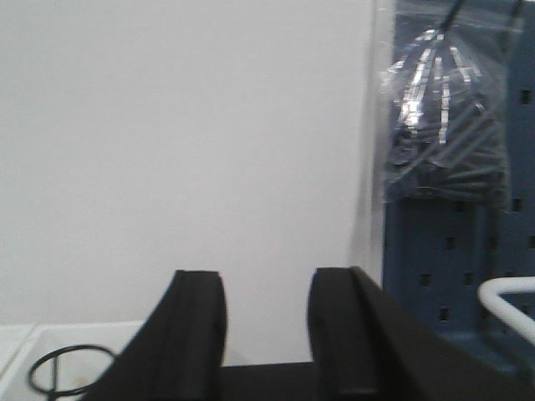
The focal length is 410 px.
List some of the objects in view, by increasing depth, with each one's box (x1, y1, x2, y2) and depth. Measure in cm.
1. white curved tube: [478, 277, 535, 346], 46.5 cm
2. white plastic tray: [0, 324, 35, 379], 51.2 cm
3. clear plastic bag: [382, 0, 522, 210], 55.1 cm
4. blue pegboard: [383, 3, 535, 383], 62.2 cm

